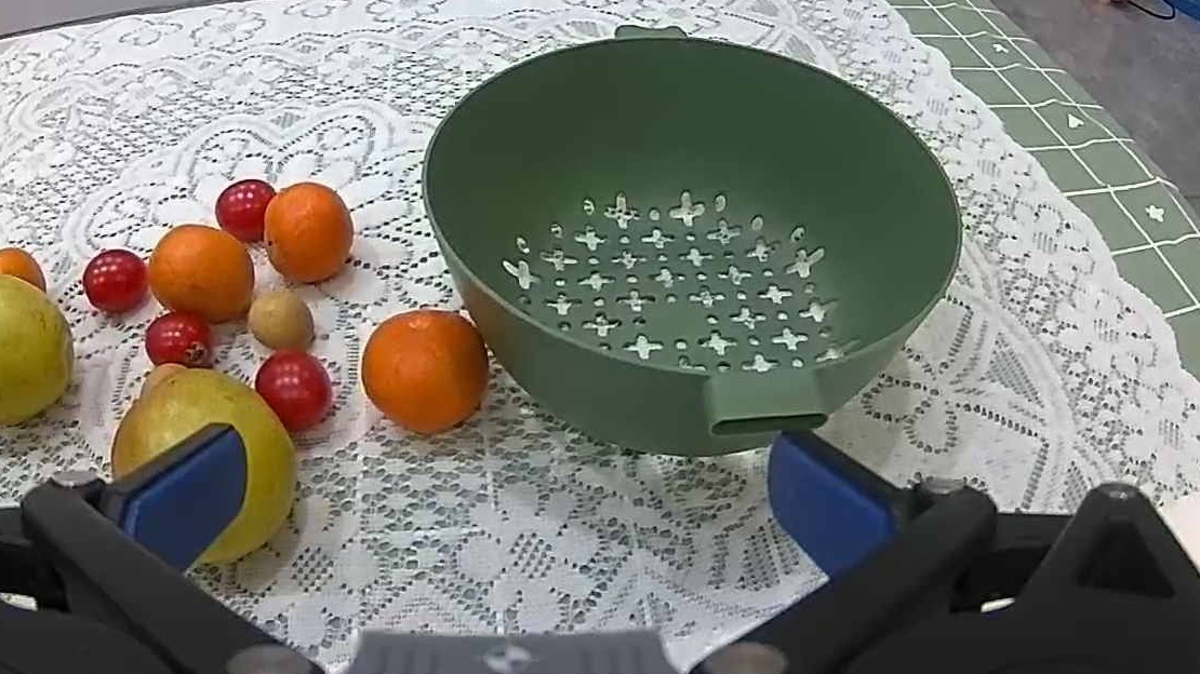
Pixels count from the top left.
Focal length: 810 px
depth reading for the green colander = 370 mm.
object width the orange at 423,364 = 45 mm.
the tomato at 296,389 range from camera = 286 mm.
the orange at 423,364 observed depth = 276 mm.
